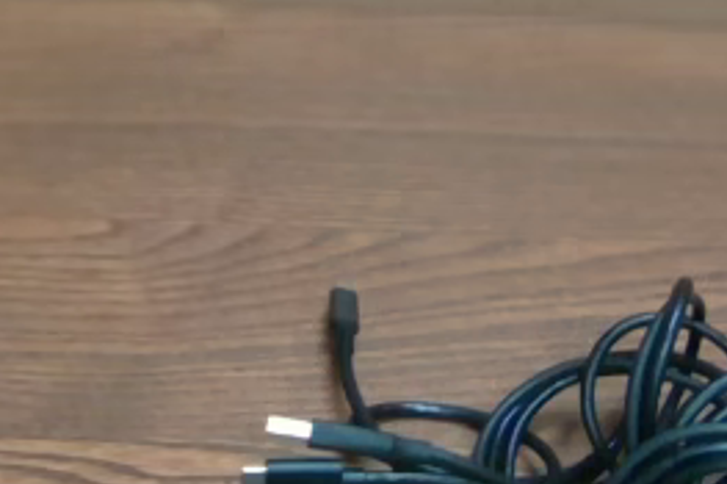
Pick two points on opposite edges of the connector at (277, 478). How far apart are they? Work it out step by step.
True size ≈ 2.8 cm
Endpoints: (241, 478), (341, 478)
Apparent size = 341 - 241 = 100 px
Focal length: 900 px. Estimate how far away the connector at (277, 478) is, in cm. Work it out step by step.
Depth = focal length × true size / apparent size = 900 × 2.8 / 100 = 25.2 cm
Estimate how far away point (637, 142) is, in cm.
47.8
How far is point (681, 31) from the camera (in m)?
0.608
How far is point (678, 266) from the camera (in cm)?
38.8
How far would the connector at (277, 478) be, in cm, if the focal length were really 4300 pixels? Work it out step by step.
Depth = focal length × true size / apparent size = 4300 × 2.8 / 100 = 120.4 cm
